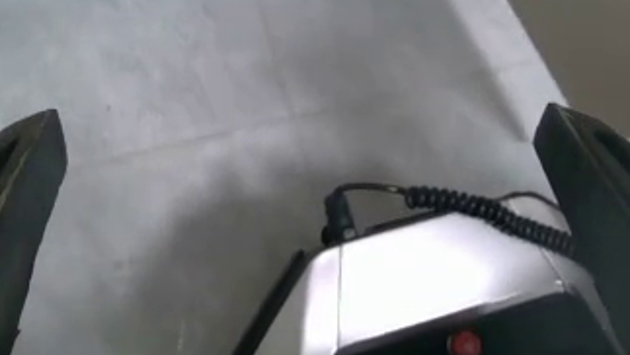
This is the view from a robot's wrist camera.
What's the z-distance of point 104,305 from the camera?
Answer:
30.4 inches
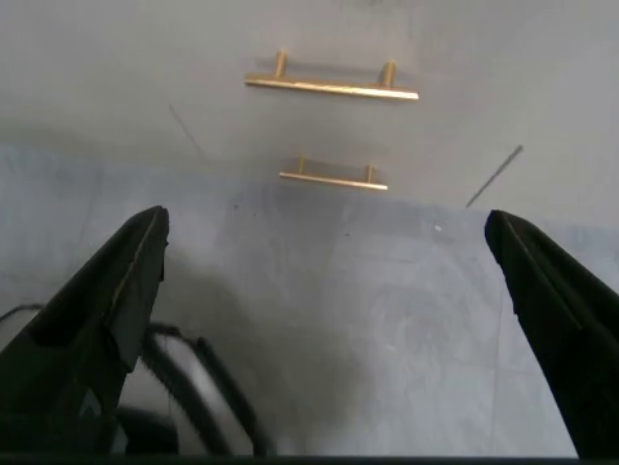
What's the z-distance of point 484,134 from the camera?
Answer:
17.1 inches
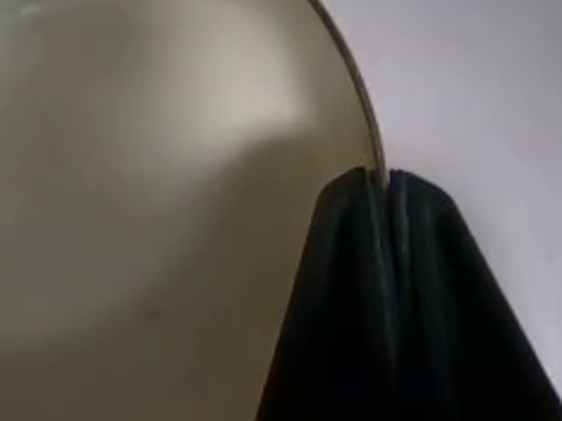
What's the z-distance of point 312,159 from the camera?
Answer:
6.2 inches
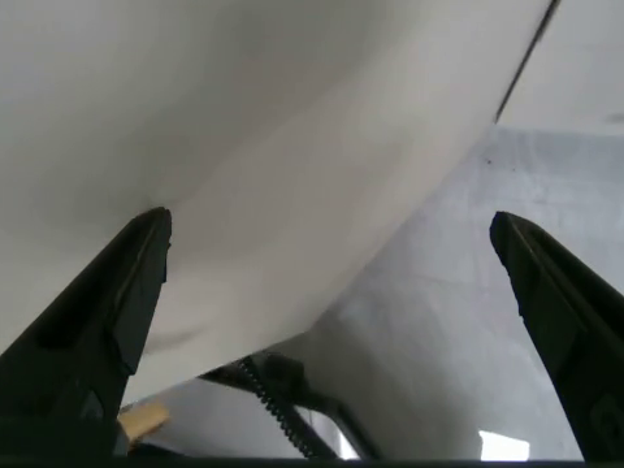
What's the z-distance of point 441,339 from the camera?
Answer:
28.0 inches
